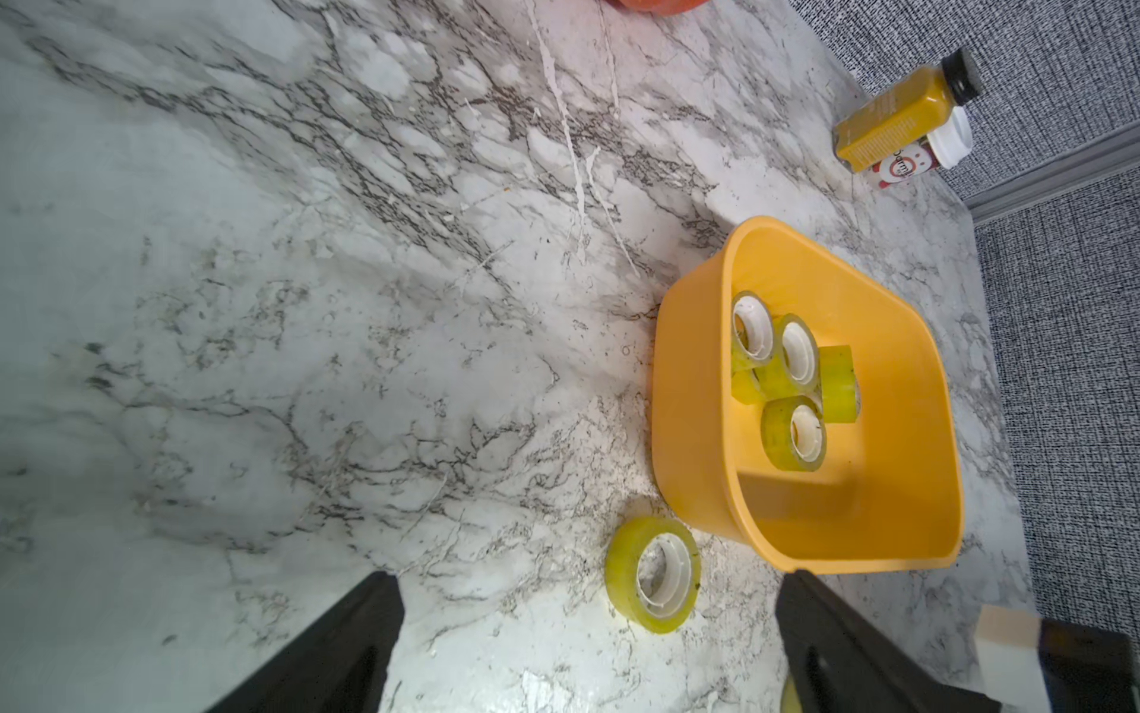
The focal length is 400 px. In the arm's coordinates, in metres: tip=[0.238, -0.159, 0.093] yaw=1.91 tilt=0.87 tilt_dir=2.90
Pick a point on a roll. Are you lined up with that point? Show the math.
Roll: pixel (655, 558)
Spot straight below the gripper: (474, 536)
Offset right in the image: about 0.094 m
Offset up in the image: about -0.018 m
Image right, in the arm's axes = (cos(yaw), sin(yaw)) = (cos(1.91), sin(1.91)) = (-0.333, 0.943)
Image up, in the arm's axes = (-sin(yaw), cos(yaw)) = (-0.943, -0.333)
Move = offset right * image right + offset up * image up = 0.094 * (-0.333, 0.943) + (-0.018) * (-0.943, -0.333) = (-0.014, 0.095) m
New position = tip + move = (0.238, -0.159) + (-0.014, 0.095) = (0.224, -0.064) m
Length of the move = sqrt((-0.014)^2 + 0.095^2) = 0.096 m
Lined up (within 0.02 m)? 0.096 >= 0.02, so no
